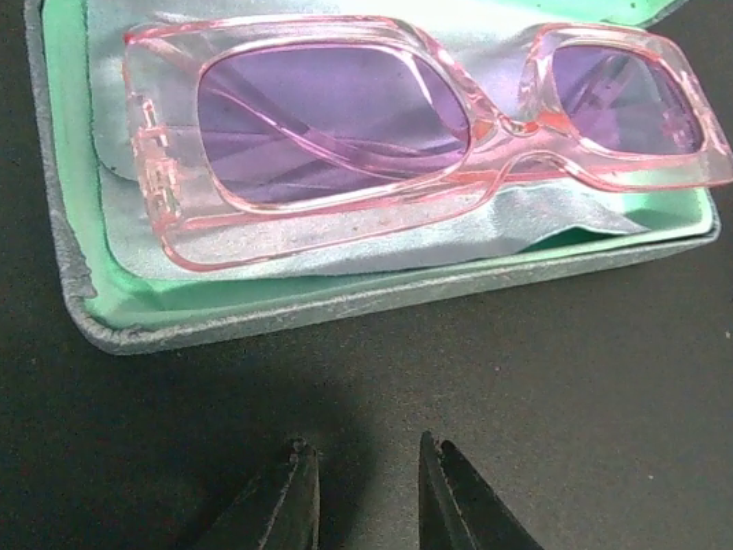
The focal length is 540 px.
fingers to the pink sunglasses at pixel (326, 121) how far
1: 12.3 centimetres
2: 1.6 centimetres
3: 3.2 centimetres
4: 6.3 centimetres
4
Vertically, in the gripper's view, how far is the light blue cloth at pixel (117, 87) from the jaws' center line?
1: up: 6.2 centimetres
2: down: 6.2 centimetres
1
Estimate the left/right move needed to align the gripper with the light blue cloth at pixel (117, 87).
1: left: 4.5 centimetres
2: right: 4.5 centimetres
1
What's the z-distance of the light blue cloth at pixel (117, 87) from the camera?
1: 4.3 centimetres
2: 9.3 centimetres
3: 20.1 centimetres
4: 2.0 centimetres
2
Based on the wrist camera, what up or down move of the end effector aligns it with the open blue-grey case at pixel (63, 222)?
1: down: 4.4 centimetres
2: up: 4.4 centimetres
2
